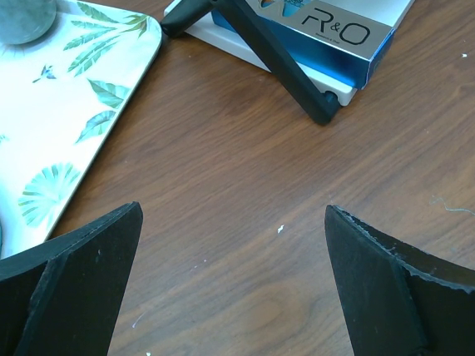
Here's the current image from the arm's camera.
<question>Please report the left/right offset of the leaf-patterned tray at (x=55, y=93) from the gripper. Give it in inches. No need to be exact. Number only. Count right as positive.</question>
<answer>-9</answer>
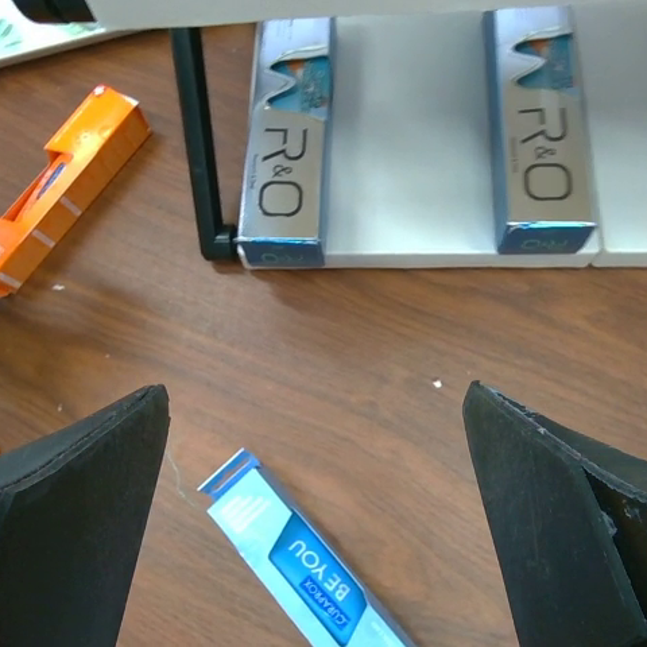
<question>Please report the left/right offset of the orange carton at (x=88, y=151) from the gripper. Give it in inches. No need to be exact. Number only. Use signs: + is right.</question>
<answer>-6</answer>
